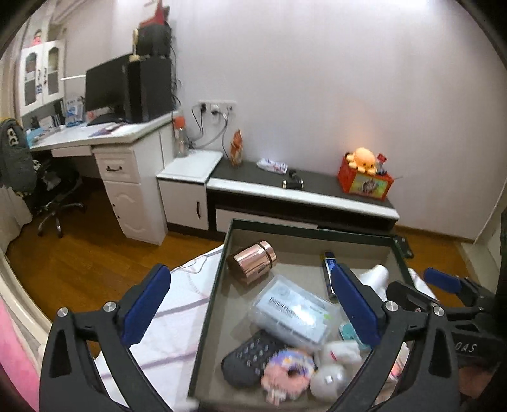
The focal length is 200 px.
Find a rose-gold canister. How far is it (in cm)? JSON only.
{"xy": [254, 260], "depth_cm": 23.6}
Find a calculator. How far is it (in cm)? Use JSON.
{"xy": [243, 366], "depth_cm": 15.2}
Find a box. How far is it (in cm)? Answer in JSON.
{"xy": [375, 186], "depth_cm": 103.3}
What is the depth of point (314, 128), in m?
1.109
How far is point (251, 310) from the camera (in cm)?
18.5
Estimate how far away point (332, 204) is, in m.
0.981
